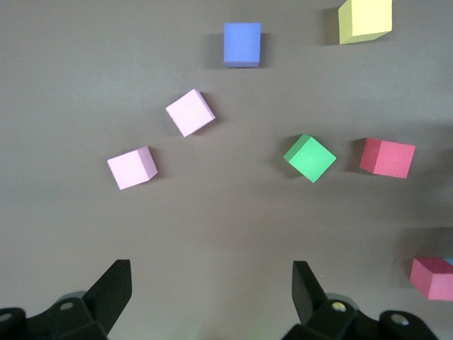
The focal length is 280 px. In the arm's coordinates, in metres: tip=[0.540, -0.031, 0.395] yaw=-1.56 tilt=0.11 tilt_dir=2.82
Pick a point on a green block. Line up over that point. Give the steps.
Green block: at (310, 159)
Where the gripper would land: (230, 166)
Error right in the image ≈ 0.144 m
Error up in the image ≈ 0.021 m
Image right, in the arm's axes = (cos(yaw), sin(yaw)) = (cos(-1.56), sin(-1.56)) = (0.011, -1.000)
Image up, in the arm's axes = (-sin(yaw), cos(yaw)) = (1.000, 0.011)
Move = error right × image right + error up × image up = 0.144 × (0.011, -1.000) + 0.021 × (1.000, 0.011) = (0.023, -0.144) m
Target = tip + move = (0.540, -0.031) + (0.023, -0.144) = (0.563, -0.175) m
Length of the move = √(0.023² + (-0.144)²) = 0.146 m
Already lined up (within 0.02 m)? 0.146 ≥ 0.02, so no
